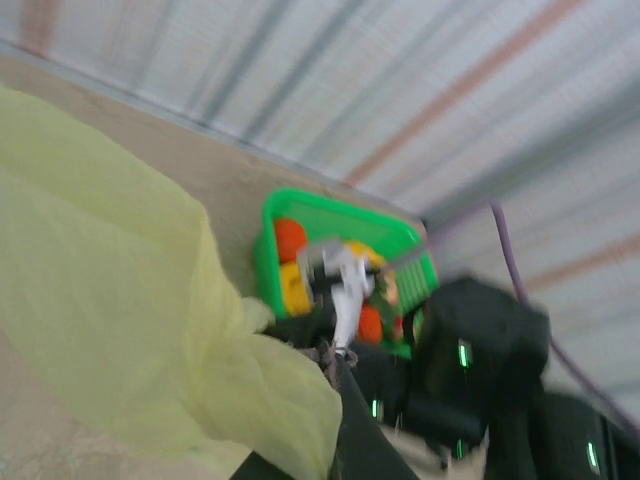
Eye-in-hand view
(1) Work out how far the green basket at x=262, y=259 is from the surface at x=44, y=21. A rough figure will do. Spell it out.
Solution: forty-five centimetres
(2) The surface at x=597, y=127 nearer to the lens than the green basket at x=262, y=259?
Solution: nope
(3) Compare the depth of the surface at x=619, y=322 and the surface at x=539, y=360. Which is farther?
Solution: the surface at x=619, y=322
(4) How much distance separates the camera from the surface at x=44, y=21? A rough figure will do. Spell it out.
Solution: fifty-four centimetres
